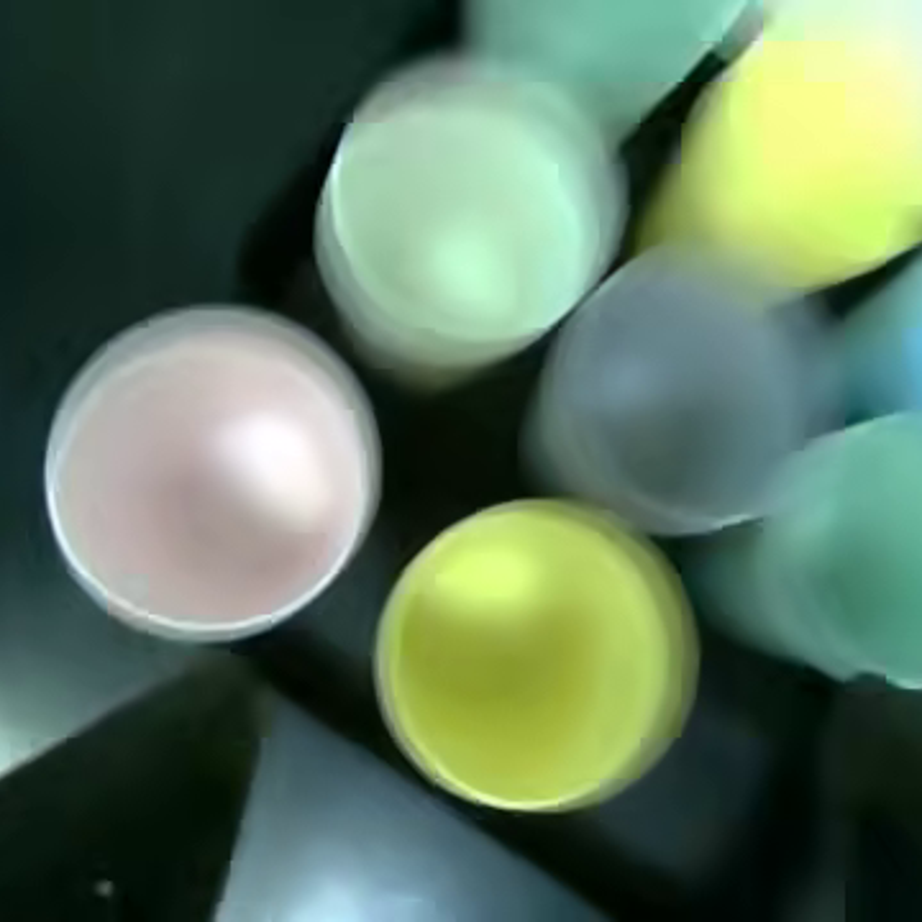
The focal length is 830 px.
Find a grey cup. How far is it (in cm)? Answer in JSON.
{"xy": [667, 385], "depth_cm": 24.2}
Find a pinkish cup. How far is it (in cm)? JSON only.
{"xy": [211, 475], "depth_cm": 21.1}
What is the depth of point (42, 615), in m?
0.269
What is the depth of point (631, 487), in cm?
22.8
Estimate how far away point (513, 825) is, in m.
0.289
